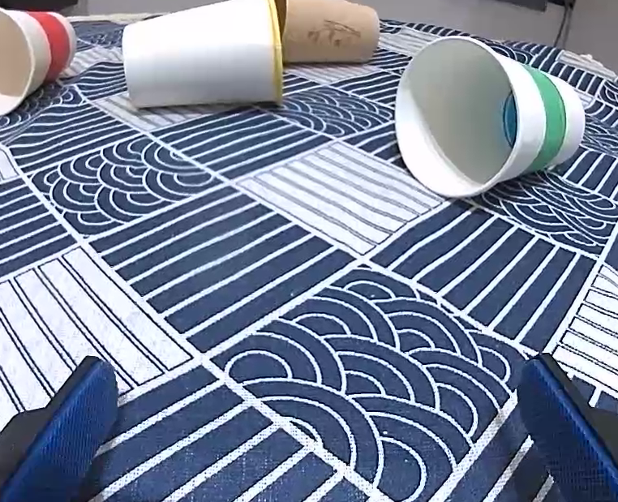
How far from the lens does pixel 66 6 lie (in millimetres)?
1023

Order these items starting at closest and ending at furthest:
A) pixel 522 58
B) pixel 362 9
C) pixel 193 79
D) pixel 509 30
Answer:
pixel 193 79 < pixel 362 9 < pixel 522 58 < pixel 509 30

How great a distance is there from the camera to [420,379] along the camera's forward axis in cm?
13.9

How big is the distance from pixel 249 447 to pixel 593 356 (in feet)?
0.38

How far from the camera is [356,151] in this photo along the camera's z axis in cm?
25.9

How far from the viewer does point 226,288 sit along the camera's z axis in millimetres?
166

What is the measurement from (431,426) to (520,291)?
74 millimetres

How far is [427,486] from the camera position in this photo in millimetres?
110

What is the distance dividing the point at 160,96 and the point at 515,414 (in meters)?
0.25

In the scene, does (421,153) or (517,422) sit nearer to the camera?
(517,422)

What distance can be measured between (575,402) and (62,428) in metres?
0.10

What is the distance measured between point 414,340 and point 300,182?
0.10 meters

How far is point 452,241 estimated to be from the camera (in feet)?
0.65

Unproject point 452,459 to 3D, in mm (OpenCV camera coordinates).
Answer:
(36, 54, 117)

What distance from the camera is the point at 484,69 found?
0.23 meters

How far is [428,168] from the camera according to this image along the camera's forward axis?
24.5 cm

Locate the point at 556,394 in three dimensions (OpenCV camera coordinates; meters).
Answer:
(0.054, 0.032, 0.097)

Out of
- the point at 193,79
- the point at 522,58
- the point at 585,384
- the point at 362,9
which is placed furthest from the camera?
the point at 522,58

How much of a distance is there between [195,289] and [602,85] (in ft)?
1.53

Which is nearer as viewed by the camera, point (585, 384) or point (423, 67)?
point (585, 384)

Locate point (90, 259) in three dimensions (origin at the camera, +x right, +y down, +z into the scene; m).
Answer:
(-0.080, 0.004, 0.171)

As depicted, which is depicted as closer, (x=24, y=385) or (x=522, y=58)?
(x=24, y=385)

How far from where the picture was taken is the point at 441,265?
0.18 metres
